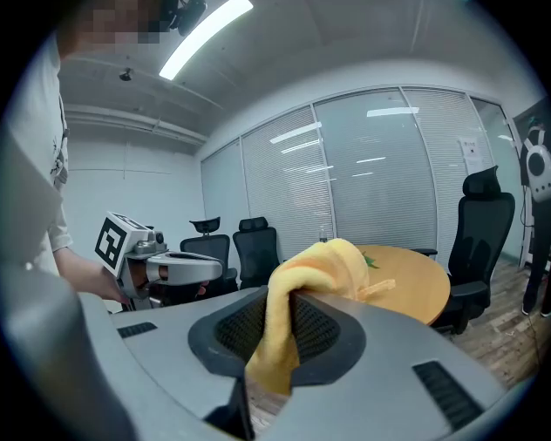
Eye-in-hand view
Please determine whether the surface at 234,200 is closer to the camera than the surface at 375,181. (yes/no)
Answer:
No
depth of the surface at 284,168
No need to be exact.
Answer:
1.5m
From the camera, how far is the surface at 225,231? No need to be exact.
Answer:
2.1m
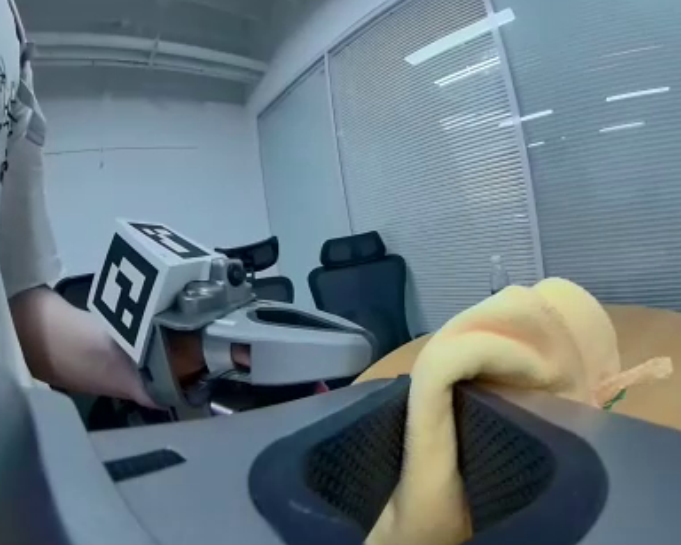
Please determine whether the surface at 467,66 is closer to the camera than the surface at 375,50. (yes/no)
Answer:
Yes
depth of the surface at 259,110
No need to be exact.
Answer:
2.4m
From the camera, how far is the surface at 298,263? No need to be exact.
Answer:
2.3m
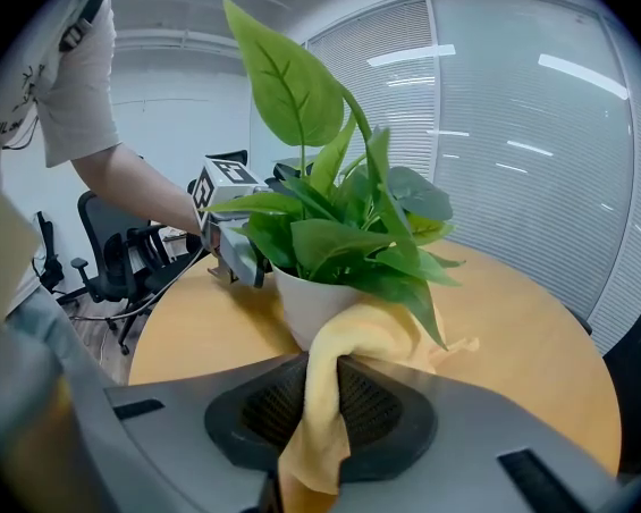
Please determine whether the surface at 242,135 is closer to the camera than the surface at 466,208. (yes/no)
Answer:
No
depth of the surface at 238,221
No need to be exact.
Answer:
0.2m
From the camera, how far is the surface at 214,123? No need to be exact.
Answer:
1.8m
